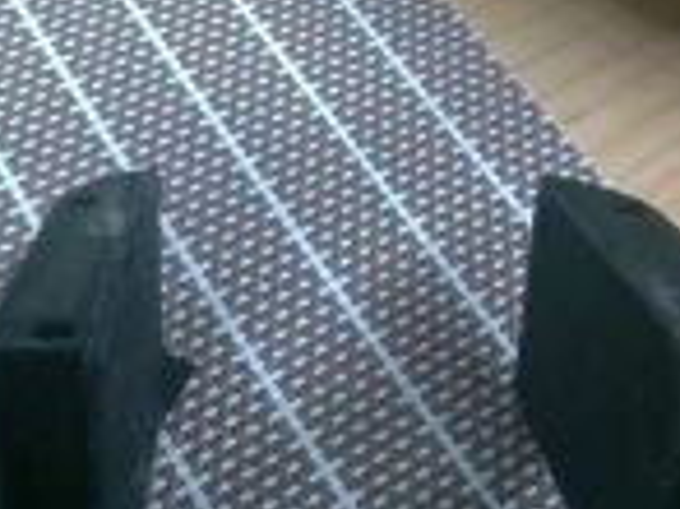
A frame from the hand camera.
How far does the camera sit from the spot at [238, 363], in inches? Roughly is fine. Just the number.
4
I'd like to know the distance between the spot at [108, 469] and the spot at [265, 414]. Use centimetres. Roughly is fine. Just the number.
4
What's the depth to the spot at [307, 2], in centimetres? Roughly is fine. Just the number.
13
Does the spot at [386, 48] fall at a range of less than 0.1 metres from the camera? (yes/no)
No.
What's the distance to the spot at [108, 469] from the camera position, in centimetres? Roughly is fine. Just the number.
7
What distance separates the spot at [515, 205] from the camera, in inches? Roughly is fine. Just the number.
5
